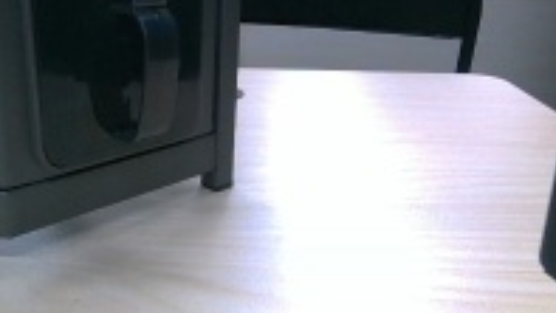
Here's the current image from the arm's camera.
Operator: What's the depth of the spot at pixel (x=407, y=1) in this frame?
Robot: 98.4 cm
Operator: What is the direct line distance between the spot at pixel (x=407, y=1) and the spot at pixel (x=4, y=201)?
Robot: 87.3 cm
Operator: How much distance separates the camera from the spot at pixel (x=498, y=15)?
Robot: 160.4 cm
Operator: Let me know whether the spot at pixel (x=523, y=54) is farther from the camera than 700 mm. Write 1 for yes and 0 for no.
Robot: 1
